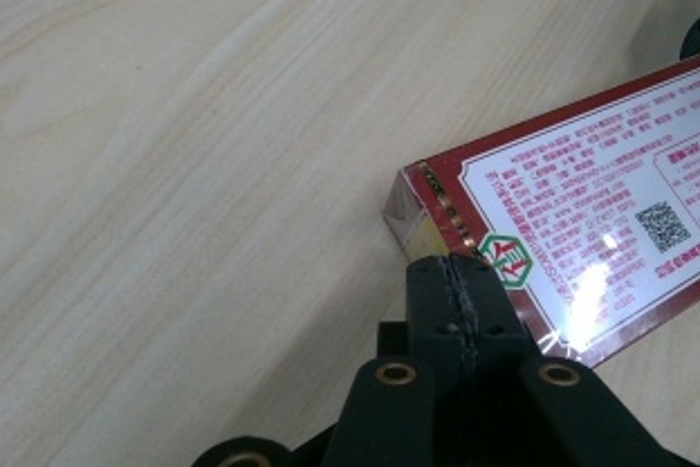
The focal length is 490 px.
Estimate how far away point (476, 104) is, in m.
0.15
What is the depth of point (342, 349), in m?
0.12
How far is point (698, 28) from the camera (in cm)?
16.0
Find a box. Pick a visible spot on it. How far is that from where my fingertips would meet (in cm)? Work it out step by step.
Where the fingertips would meet: at (445, 297), depth ≈ 11.4 cm
Box: at (629, 196), depth ≈ 12.1 cm
Forward = object depth − fingertip depth = 12.1 − 11.4 = 0.7 cm
Right of the fingertips ≈ 4.7 cm
Down from the fingertips ≈ -2.5 cm
Straight-line distance = √(forward² + right² + down²) = √(0.7² + 4.7² + (-2.5)²) = 5.4 cm
